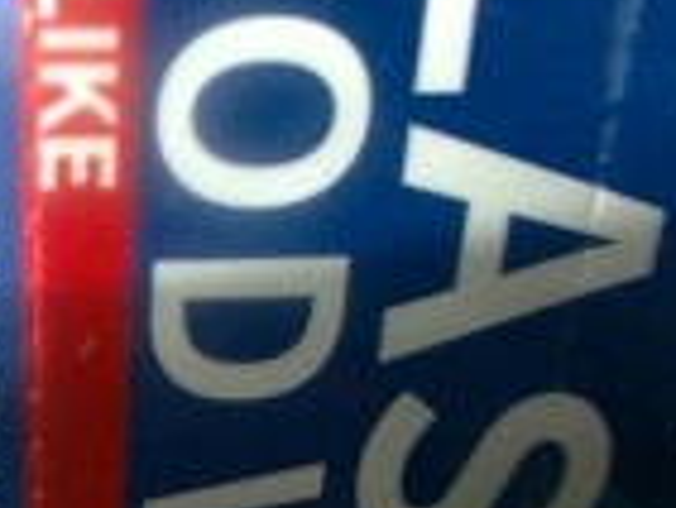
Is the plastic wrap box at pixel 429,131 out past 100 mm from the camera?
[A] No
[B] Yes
A
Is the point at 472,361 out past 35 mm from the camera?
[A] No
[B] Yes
B
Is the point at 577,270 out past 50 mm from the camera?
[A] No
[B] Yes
B
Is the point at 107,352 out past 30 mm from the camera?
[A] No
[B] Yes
B
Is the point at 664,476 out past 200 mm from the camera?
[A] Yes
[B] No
B
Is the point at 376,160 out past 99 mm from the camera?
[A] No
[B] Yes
A
